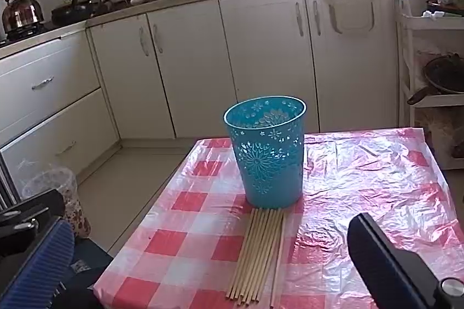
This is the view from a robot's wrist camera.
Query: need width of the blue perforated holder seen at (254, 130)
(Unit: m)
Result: Around 0.109 m, I'd say.
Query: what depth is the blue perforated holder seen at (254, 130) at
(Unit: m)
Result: That's 0.484 m.
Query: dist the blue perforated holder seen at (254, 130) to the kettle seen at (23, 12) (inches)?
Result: Somewhere around 62.8 in.
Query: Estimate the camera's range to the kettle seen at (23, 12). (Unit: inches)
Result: Maybe 59.6 in.
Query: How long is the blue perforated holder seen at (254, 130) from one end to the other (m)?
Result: around 0.193 m
